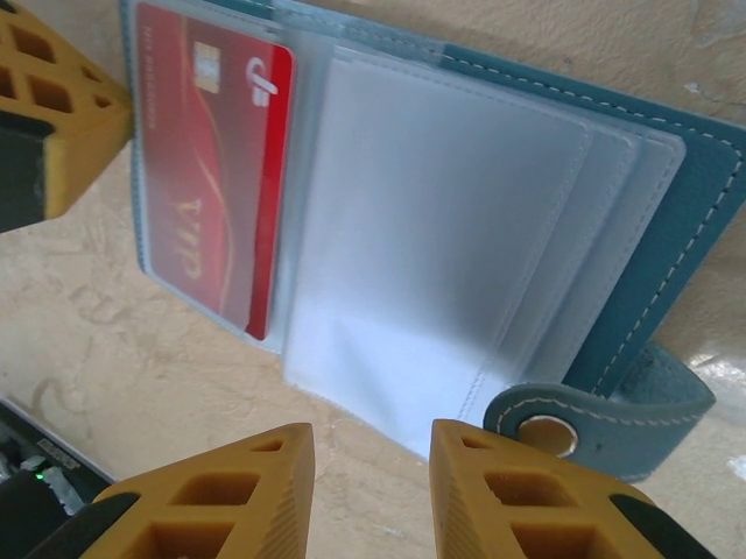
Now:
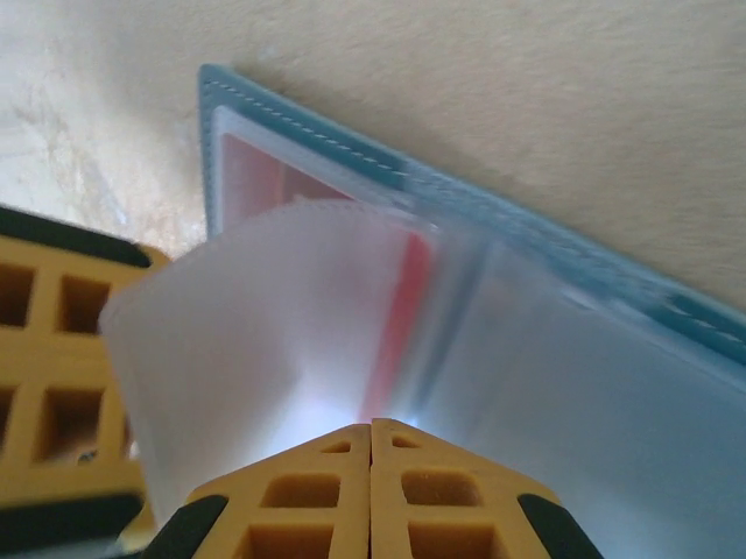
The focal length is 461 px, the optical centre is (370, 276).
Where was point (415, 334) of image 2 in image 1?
[296, 146]
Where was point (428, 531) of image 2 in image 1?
on the gripper
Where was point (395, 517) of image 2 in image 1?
on the gripper
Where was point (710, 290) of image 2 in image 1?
[470, 48]
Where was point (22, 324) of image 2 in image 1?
out of view
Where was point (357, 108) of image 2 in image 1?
out of view
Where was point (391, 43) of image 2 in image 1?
out of view
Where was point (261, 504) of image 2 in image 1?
on the gripper
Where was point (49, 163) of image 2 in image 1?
out of view
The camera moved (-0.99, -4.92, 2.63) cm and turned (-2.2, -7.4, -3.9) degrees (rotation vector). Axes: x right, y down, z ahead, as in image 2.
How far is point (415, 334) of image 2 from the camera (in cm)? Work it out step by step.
In image 1: (296, 146)
Lens distortion: small
With the camera's turn undone = (296, 146) rotated by (2.2, 7.4, 3.9) degrees = (365, 125)
Disparity in y = 125 - 334 = -209 px
Pixels from centre = 125 - 276 = -151 px
Depth = (focal length * move down - pixels from centre * move ahead) / disparity = (461 * (-4.92) - (-151) * 2.63) / (-209) = (-2268.12 - (-397.13)) / (-209) = -1870.99 / (-209) = 9.0 cm
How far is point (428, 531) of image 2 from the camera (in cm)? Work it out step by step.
In image 1: it moves with the camera, so can't triangulate
Estimated depth ≈ 5.8 cm
